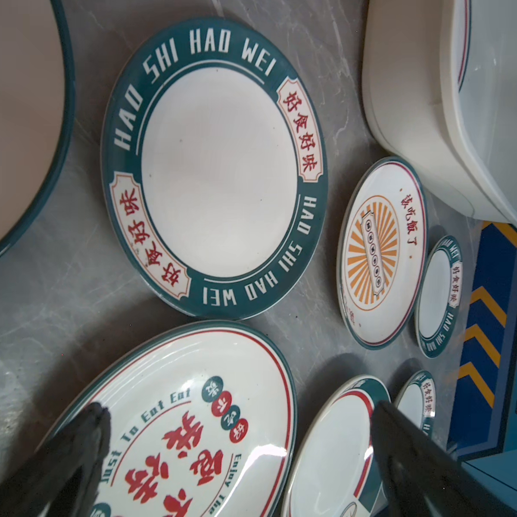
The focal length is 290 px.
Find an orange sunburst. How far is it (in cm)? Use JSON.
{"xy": [360, 275], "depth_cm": 32.6}
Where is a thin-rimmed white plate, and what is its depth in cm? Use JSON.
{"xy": [381, 259], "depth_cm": 35.1}
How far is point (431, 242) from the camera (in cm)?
45.9
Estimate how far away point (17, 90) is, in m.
0.127
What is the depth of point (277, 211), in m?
0.239
